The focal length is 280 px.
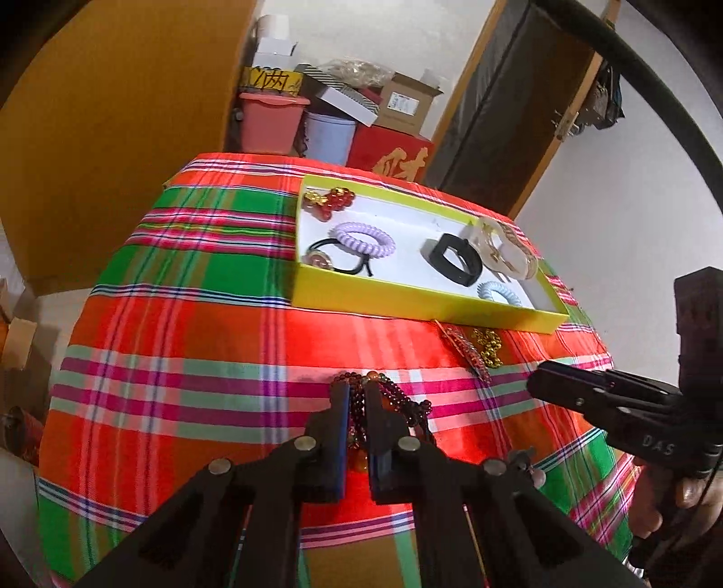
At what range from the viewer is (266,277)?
0.185 metres

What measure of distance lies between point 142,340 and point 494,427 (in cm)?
22.6

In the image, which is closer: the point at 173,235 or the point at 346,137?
the point at 173,235

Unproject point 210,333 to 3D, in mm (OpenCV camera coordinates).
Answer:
(-85, 10, 143)

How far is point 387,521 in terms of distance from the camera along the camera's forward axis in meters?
0.107

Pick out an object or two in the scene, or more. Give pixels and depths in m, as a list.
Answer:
- yellow tray (407, 303): 0.185 m
- plaid tablecloth (181, 280): 0.159 m

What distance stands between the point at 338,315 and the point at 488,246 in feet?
0.721

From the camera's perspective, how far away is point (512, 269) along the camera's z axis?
0.277 meters

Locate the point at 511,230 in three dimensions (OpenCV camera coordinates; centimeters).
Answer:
(18.3, -10.2, 28.7)

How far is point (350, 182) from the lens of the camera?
0.260m

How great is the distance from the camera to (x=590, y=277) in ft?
4.320

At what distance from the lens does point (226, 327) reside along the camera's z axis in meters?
0.149

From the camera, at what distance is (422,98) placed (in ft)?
2.818

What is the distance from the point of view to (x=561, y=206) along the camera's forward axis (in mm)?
1434

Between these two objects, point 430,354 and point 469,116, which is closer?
point 430,354

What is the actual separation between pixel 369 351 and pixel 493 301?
105 mm

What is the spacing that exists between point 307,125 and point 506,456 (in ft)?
3.369

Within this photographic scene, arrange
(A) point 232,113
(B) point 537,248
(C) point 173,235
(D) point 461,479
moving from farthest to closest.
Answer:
1. (B) point 537,248
2. (A) point 232,113
3. (C) point 173,235
4. (D) point 461,479
